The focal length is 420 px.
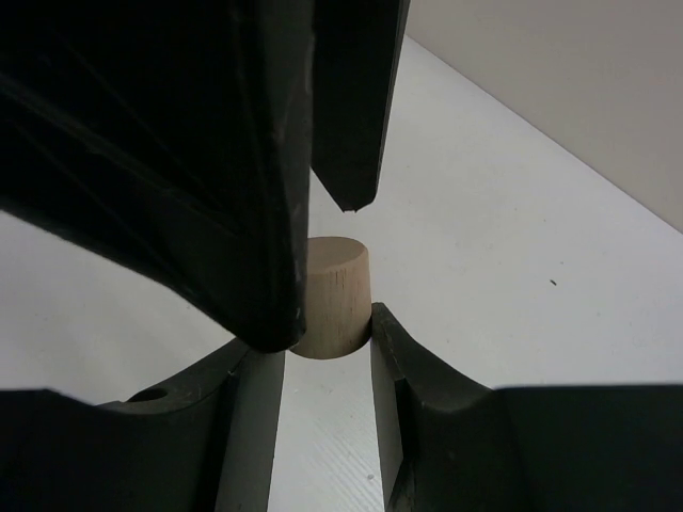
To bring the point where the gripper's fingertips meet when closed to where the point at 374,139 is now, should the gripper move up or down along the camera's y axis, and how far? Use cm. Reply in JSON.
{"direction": "up", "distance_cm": 5.6}

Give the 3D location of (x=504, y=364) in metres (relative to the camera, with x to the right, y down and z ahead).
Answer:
(0.139, 0.091, 0.363)

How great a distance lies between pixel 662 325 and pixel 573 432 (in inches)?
19.05

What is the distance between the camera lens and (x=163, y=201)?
7.0 cm

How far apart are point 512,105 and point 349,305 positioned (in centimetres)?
54.2

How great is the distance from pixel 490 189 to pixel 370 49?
0.393 metres

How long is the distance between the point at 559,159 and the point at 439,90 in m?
0.177

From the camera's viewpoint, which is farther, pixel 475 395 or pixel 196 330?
pixel 196 330

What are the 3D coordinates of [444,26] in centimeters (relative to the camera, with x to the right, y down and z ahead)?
(13.8, -31.9, 57.3)

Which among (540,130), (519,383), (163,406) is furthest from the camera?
(540,130)

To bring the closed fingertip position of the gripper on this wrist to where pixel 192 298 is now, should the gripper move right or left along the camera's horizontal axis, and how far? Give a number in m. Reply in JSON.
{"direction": "left", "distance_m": 0.026}

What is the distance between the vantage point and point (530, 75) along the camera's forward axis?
52.4cm

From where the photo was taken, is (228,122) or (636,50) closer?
(228,122)

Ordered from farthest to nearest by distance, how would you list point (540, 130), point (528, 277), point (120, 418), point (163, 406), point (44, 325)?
1. point (540, 130)
2. point (528, 277)
3. point (44, 325)
4. point (163, 406)
5. point (120, 418)

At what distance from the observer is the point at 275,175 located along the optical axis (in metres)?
0.063

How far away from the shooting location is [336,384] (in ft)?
1.093

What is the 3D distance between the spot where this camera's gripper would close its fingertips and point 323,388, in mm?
199

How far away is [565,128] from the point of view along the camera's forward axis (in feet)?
1.733

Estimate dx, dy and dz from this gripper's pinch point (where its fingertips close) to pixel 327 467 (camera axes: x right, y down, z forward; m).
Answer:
(-0.007, 0.130, 0.151)

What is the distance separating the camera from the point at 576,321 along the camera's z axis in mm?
398

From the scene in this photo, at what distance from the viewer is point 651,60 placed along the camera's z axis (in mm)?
426

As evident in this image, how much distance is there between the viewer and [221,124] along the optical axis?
0.191 ft

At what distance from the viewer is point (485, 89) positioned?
58.0 centimetres

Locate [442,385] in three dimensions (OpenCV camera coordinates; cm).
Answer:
(1.8, 2.3, 7.7)

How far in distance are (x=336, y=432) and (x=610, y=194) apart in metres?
0.428

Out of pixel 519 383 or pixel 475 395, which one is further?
pixel 519 383

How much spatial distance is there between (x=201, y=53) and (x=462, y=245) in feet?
1.304
